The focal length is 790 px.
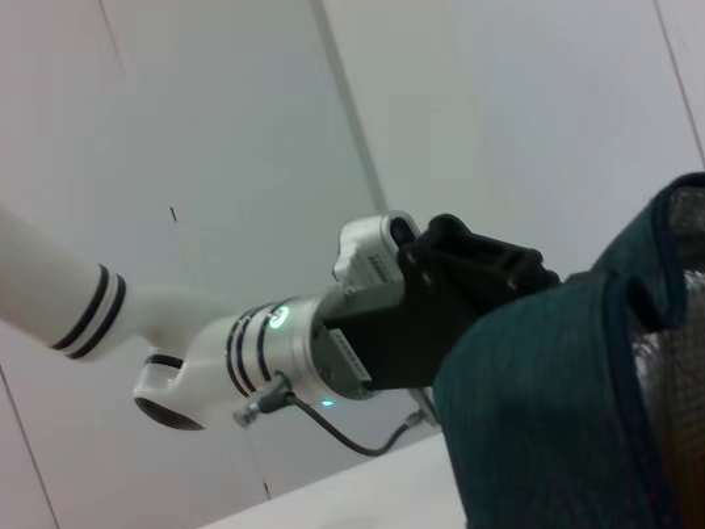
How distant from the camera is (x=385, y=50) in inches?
51.32

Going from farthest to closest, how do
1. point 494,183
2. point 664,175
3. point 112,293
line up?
point 494,183 → point 664,175 → point 112,293

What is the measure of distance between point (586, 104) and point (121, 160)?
906mm

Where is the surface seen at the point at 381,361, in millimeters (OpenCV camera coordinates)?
(14, 46, 377)

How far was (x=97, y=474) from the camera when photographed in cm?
144.4

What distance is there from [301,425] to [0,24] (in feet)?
2.968

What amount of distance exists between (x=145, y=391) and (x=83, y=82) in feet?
3.513

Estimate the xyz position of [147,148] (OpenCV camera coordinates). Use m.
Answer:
(-0.376, -0.212, 1.475)

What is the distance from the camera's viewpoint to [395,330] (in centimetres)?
35.5

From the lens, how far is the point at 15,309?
0.480m

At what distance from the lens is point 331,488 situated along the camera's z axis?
0.677m

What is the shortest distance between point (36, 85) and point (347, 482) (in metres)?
1.083

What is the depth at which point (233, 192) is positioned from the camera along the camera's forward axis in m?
1.491

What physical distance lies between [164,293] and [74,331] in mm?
62

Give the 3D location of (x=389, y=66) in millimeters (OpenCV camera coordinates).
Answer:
(60, -324, 1311)

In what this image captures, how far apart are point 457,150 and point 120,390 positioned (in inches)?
29.75

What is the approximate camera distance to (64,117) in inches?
57.38

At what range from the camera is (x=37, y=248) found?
47.9 centimetres

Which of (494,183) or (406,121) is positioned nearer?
(494,183)

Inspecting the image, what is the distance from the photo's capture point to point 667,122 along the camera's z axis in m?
0.759

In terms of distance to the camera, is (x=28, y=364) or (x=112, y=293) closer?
(x=112, y=293)

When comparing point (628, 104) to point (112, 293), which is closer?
point (112, 293)

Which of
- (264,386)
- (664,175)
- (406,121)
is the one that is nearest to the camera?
(264,386)
